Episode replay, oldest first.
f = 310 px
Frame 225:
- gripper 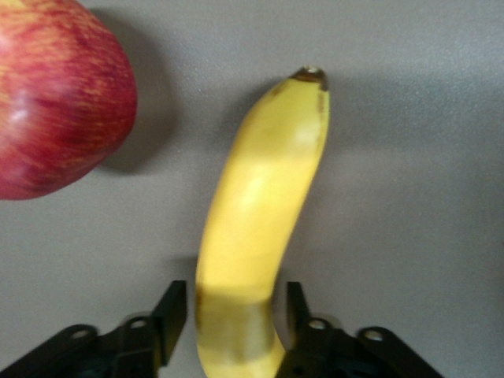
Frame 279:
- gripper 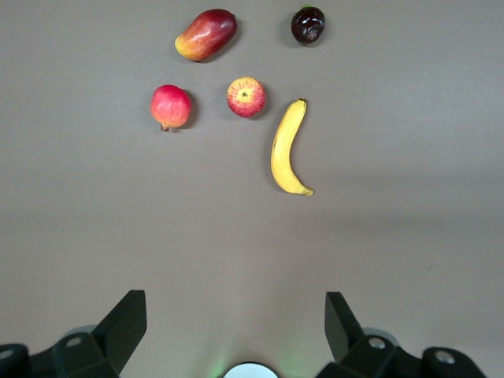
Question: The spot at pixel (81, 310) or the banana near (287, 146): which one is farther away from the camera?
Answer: Looks like the spot at pixel (81, 310).

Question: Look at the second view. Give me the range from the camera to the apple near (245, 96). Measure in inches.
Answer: The depth is 21.8in.

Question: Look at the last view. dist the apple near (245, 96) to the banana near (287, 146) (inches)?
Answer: 4.9in

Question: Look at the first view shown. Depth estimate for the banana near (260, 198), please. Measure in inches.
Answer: Roughly 4.6in.

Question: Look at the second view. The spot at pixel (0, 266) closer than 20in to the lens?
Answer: No

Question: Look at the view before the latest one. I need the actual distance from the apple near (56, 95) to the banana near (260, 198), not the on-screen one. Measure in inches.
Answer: Looks like 2.9in.

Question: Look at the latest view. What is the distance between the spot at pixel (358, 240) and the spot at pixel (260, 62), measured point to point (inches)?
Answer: roughly 16.5in

